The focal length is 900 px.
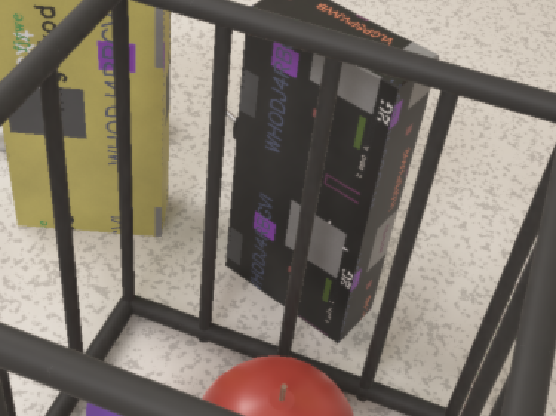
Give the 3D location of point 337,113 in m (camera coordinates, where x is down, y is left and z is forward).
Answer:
(-0.044, -0.028, 0.416)

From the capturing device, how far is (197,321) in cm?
50.4

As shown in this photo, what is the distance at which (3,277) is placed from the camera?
52.8 cm

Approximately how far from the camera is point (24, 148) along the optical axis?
1.673 feet

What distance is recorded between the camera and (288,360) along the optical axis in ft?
1.405

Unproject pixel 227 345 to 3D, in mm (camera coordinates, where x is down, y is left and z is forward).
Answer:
(76, 28, 500)

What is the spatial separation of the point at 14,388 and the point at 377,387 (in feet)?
0.634

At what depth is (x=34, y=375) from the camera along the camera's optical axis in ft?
0.759

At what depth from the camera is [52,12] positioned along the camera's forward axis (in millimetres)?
443

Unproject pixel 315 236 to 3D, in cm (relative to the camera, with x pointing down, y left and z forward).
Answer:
(1.5, -2.0, 47.7)

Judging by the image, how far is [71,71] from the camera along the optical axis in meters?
0.470

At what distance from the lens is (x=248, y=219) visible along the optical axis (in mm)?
508

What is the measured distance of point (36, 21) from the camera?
447 millimetres
